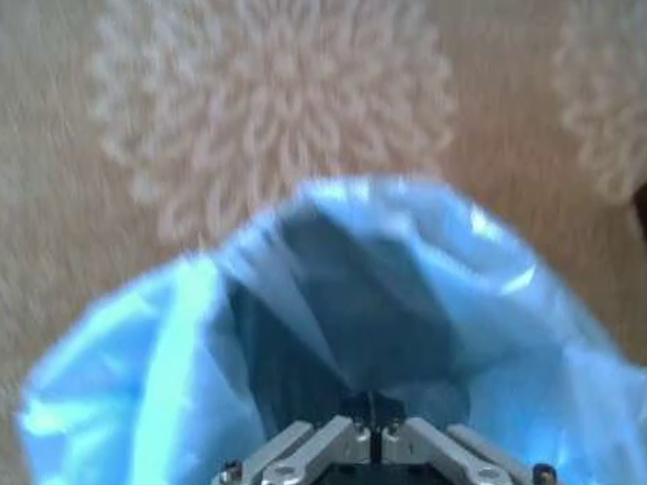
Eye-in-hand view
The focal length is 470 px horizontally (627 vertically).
Query: nearer the camera? the point at x=601, y=73 or the point at x=631, y=286
Reply in plain English.
Result: Of the point at x=601, y=73 and the point at x=631, y=286, the lower depth value goes to the point at x=631, y=286.
Query: Straight-line distance, the point at x=322, y=446 to the point at x=601, y=73? Reply in plain English.
Result: The actual distance between the point at x=322, y=446 and the point at x=601, y=73 is close to 713 mm.
Query: What's the distance to the point at x=439, y=92 from the camera position? Reply in plain English.
Result: The point at x=439, y=92 has a depth from the camera of 613 mm.
Query: What's the 3D distance the point at x=439, y=92 to the point at x=564, y=228? Reply in plain English.
Result: In the real scene, the point at x=439, y=92 and the point at x=564, y=228 are separated by 205 mm, point to point.
Query: Of the point at x=557, y=177 and the point at x=322, y=446, which one is farther from the camera? Reply in plain English.
Result: Of the point at x=322, y=446 and the point at x=557, y=177, the camera is farther from the point at x=557, y=177.
